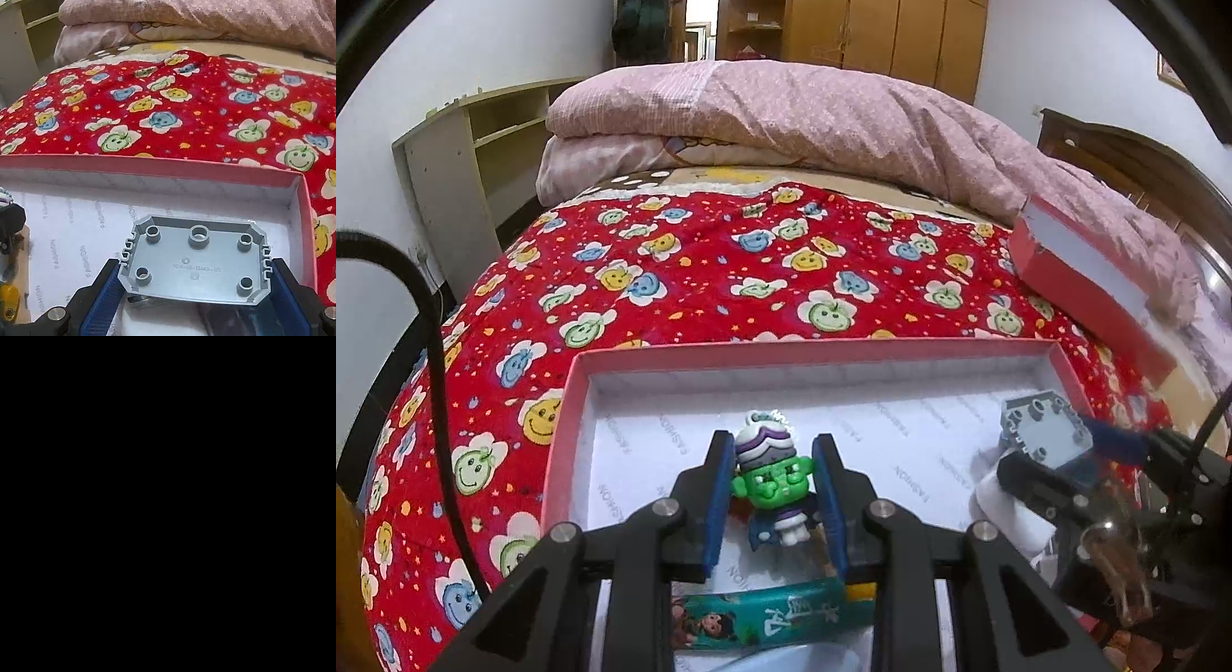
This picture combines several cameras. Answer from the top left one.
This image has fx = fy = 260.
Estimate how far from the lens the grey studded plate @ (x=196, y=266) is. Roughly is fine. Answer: 11 cm
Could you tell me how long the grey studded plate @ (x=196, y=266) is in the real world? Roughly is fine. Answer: 7 cm
